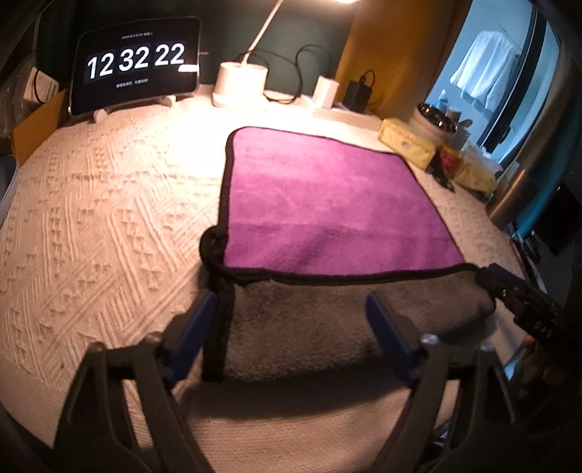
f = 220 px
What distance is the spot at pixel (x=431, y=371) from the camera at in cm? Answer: That's 5.2 cm.
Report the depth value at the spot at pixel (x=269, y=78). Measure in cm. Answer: Depth: 38.9 cm.
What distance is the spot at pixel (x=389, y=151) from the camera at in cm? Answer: It's about 39.0 cm away.
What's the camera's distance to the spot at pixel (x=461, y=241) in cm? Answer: Maybe 26.3 cm.
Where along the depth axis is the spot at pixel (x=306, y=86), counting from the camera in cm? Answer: I'd estimate 41.3 cm.
